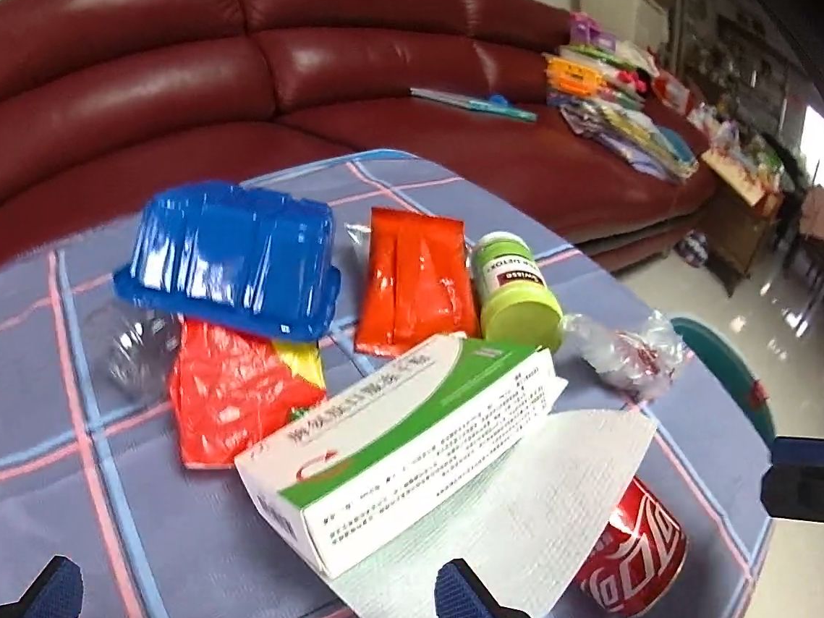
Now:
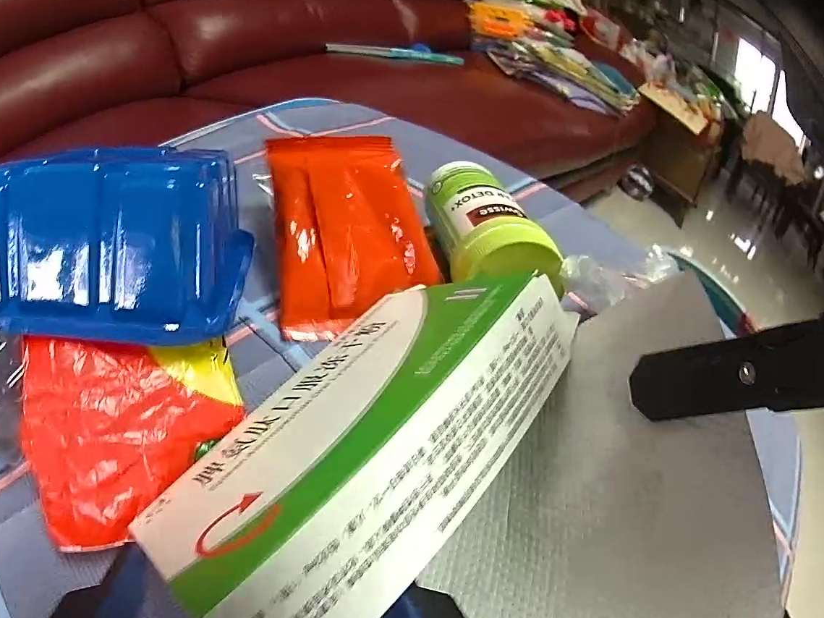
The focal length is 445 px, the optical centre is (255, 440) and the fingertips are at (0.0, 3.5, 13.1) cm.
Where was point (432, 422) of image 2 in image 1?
[443, 432]
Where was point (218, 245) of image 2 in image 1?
[324, 280]
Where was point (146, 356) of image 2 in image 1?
[269, 345]
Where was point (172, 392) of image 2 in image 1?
[282, 372]
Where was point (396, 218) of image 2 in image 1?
[452, 282]
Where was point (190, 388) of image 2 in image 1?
[294, 372]
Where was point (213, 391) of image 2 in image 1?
[308, 376]
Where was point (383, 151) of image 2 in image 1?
[454, 231]
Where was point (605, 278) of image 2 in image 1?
[596, 334]
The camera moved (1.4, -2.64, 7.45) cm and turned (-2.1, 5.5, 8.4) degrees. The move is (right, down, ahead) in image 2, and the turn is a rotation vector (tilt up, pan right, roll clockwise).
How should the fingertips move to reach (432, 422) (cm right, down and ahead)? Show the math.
Match in image 1: (443, 432)
Lens distortion: too large to triangulate
Estimated depth ≈ 9.6 cm
Right of the camera ≈ 4.1 cm
Down from the camera ≈ -0.4 cm
Offset = (right, down, depth) - fingertips = (4.1, -0.4, 9.6) - (0.0, 3.5, 13.1) = (4.1, -3.9, -3.5) cm
Would the fingertips close on that exact spot? no
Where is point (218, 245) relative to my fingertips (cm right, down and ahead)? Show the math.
Match in image 1: (324, 280)
Lens distortion: too large to triangulate
Estimated depth ≈ 13.6 cm
Right of the camera ≈ -1.2 cm
Down from the camera ≈ -6.4 cm
Offset = (right, down, depth) - fingertips = (-1.2, -6.4, 13.6) - (0.0, 3.5, 13.1) = (-1.2, -9.9, 0.5) cm
Would the fingertips close on that exact spot? no
